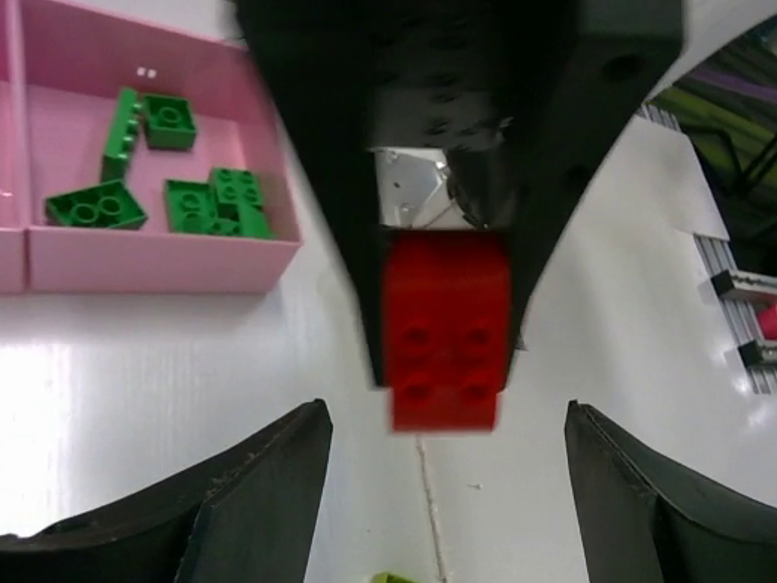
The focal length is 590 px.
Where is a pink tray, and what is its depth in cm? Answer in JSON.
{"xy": [79, 53], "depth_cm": 39.0}
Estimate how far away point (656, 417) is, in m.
0.63
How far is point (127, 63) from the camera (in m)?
0.41
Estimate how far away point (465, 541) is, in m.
0.44
